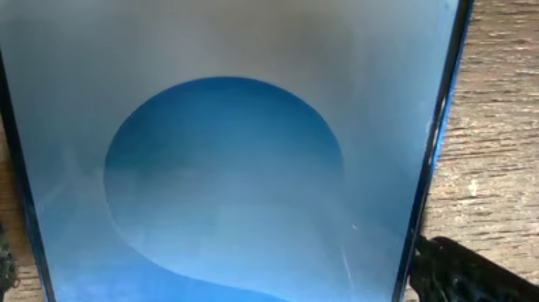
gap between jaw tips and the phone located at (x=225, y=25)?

52mm

